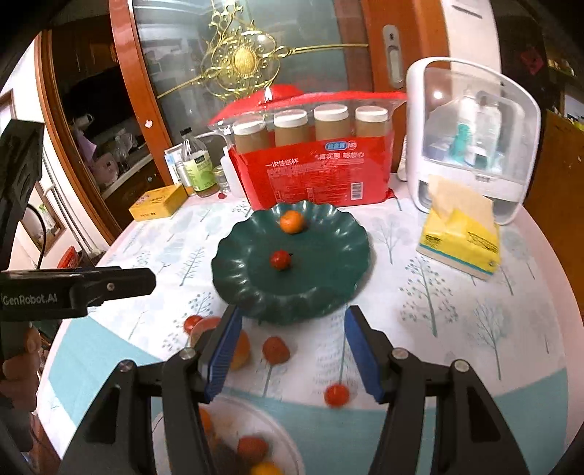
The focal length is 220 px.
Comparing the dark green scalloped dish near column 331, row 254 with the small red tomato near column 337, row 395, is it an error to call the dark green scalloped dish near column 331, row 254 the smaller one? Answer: yes
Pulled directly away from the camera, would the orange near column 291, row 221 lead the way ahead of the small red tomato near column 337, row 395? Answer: yes
